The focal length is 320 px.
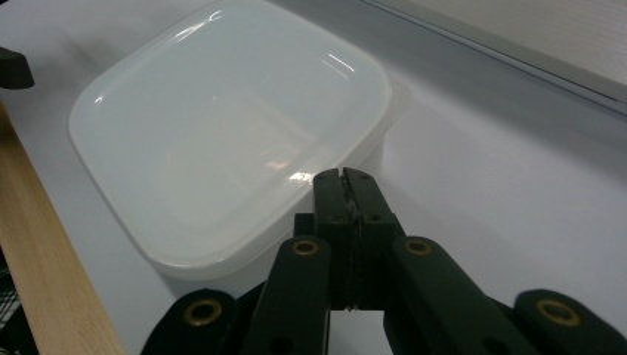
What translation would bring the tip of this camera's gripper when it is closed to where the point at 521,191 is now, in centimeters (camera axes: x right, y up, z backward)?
(9.5, -0.1, -4.7)

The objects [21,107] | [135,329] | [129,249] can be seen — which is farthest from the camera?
[21,107]

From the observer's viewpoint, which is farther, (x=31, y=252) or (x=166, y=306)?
(x=31, y=252)

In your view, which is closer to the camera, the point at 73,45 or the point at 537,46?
the point at 537,46

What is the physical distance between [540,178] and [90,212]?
0.255 metres

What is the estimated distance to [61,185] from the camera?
0.695 ft

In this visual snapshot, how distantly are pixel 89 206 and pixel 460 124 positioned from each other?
0.230m

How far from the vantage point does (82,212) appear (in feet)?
0.650

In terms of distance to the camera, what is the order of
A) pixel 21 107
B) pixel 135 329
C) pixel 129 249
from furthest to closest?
1. pixel 21 107
2. pixel 129 249
3. pixel 135 329

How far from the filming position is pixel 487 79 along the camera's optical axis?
0.196m

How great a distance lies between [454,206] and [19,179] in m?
0.287

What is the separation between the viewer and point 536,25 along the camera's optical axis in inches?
7.44

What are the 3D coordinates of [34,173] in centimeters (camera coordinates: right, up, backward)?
(-19.5, 0.2, -22.3)

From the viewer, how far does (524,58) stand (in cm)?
18.6

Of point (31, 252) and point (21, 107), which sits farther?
point (21, 107)

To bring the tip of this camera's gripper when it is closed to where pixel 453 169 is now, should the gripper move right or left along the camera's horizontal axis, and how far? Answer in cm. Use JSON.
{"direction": "right", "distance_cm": 6.6}

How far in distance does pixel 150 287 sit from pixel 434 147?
17.1 centimetres

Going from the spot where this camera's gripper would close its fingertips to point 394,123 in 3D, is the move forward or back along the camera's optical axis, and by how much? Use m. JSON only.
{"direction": "forward", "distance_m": 0.079}

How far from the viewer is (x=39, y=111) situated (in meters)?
0.254

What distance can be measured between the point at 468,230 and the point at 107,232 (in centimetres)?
19.9

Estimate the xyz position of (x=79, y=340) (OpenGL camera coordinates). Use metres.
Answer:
(-0.119, -0.083, -0.162)

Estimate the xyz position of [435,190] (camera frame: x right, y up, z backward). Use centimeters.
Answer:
(6.4, -0.7, -16.7)

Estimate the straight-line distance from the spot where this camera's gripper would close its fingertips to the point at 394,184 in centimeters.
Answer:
7.0

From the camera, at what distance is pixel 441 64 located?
8.19 inches

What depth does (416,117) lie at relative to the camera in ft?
0.629

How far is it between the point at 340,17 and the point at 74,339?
266 mm

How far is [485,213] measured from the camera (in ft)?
0.515
